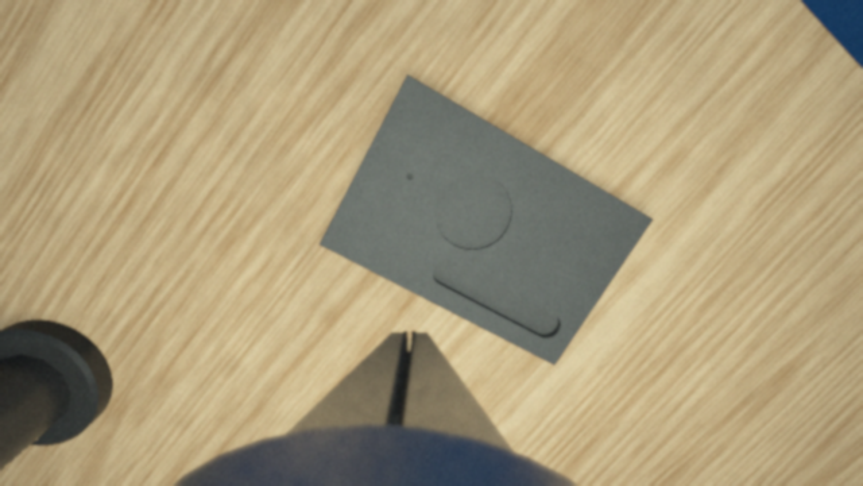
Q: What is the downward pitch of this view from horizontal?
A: 75°
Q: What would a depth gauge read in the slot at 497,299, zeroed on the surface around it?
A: 0.7 centimetres
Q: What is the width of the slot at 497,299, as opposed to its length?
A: 1.9 centimetres
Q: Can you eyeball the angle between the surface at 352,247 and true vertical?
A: 90°
